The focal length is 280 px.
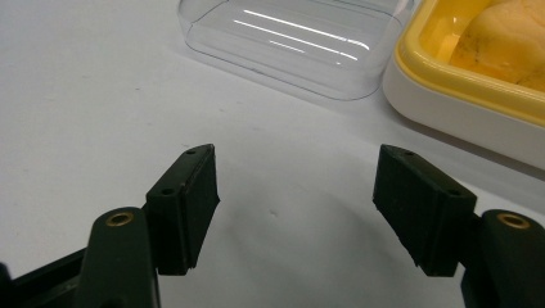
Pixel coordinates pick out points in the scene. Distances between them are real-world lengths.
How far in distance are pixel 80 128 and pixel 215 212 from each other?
0.288ft

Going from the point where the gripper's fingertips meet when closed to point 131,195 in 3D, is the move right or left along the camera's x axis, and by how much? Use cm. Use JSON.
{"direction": "left", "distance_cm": 7.0}

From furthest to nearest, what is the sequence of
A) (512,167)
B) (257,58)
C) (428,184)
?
(257,58)
(512,167)
(428,184)

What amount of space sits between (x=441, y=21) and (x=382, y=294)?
148mm

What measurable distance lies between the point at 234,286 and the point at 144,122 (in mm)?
93

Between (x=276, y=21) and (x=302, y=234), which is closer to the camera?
(x=302, y=234)

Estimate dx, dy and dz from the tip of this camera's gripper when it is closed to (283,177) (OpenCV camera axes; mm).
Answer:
(-4, 2, 11)

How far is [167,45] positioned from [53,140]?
8.6 centimetres

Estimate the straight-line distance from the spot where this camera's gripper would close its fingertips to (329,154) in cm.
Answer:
2.6

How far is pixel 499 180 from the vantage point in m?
0.119

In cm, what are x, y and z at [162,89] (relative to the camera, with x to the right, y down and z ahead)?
(-6.1, -3.7, 15.6)

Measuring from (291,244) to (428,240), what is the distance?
0.050 metres

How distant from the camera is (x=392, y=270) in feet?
0.330

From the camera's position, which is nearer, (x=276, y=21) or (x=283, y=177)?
(x=283, y=177)

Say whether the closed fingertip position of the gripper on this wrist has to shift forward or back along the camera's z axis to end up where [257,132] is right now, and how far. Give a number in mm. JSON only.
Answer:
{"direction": "forward", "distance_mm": 25}

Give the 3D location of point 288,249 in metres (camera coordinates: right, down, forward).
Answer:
(0.007, 0.036, 0.106)

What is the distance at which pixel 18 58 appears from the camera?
0.176 meters

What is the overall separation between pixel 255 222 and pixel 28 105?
144 mm

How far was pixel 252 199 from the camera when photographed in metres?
0.118

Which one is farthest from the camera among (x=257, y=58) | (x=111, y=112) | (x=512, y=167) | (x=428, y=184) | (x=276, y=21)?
(x=276, y=21)

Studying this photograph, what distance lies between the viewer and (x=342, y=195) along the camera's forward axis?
0.117 metres

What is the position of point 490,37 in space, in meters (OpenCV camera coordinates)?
(0.088, -0.047, 0.111)

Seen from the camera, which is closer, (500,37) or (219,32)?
(500,37)

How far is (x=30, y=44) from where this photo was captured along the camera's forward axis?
18.4 cm

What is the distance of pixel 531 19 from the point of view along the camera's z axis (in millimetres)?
107

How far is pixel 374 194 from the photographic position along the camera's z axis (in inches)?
4.50

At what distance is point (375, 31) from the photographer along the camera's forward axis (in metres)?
0.181
